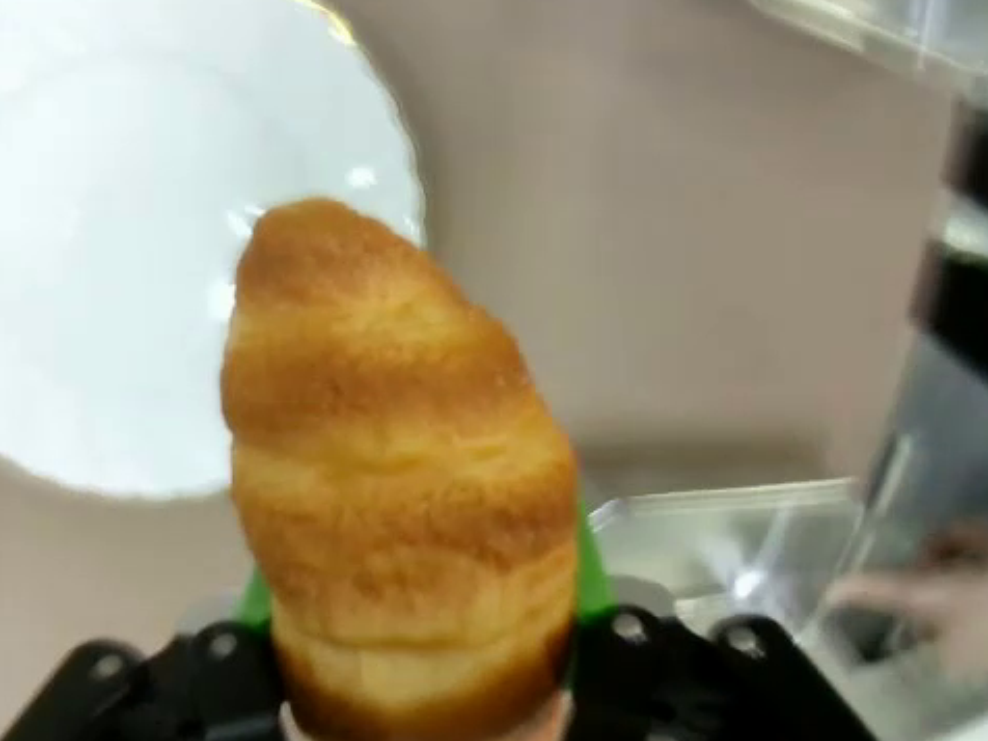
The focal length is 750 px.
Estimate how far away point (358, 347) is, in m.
0.099
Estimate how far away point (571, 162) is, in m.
0.292
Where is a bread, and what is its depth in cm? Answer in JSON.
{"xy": [407, 463], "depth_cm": 9.7}
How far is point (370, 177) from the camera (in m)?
0.272
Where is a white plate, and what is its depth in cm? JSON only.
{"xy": [84, 142], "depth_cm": 25.8}
